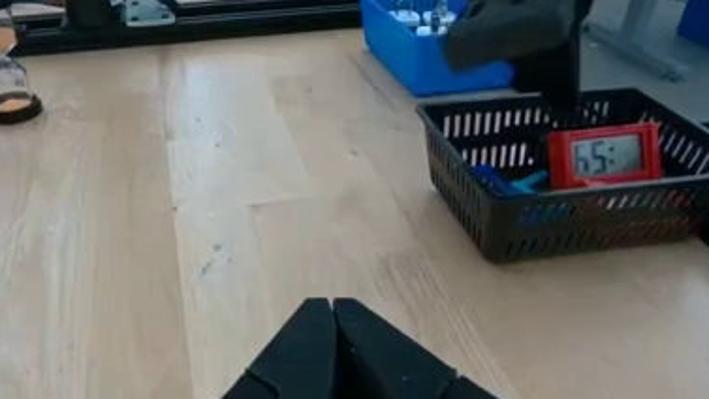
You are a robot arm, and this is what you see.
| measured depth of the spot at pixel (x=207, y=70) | 0.564 m |
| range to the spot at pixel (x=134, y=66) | 0.567 m |
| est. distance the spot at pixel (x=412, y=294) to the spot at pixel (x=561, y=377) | 0.080 m |
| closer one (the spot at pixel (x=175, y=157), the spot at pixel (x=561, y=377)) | The spot at pixel (x=561, y=377) |
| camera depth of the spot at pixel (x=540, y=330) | 0.313 m |
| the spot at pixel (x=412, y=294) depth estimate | 0.327 m |
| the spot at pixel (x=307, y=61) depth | 0.594 m |
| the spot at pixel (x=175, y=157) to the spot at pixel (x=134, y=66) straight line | 0.186 m |
